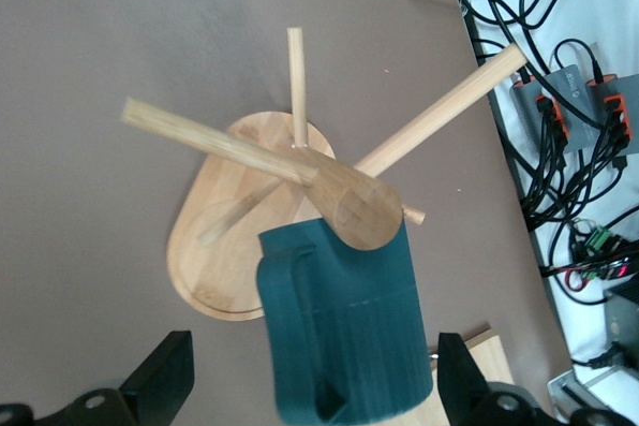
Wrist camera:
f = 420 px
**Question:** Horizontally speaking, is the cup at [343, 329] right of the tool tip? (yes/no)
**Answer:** Yes

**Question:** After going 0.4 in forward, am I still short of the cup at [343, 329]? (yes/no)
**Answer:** Yes

